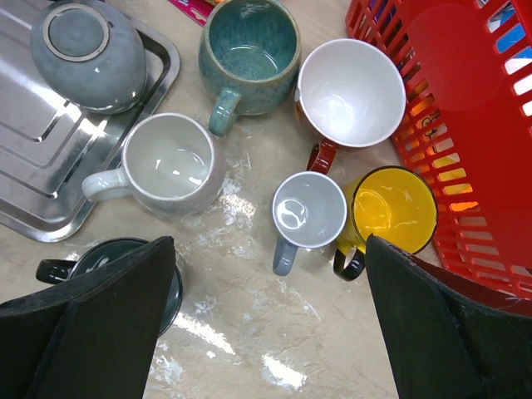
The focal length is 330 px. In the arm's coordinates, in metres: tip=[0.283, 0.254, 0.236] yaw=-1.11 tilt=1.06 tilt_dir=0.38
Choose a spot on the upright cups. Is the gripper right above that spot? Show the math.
Upright cups: pixel (309, 212)
Where the gripper would land: (244, 255)
Error right in the picture ≈ 0.069 m
Error up in the picture ≈ 0.046 m
Picture right, in the arm's axes = (cos(yaw), sin(yaw)) = (cos(-1.11), sin(-1.11)) = (0.445, -0.896)
Picture up, in the arm's axes = (-sin(yaw), cos(yaw)) = (0.896, 0.445)
Move = error right · picture right + error up · picture up = 0.069 · (0.445, -0.896) + 0.046 · (0.896, 0.445) = (0.072, -0.041) m
Goal = tip + move = (0.283, 0.254) + (0.072, -0.041) = (0.355, 0.213) m
Distance to move = √(0.072² + (-0.041)²) = 0.083 m
Lined up (within 0.02 m)? 0.083 ≥ 0.02, so no
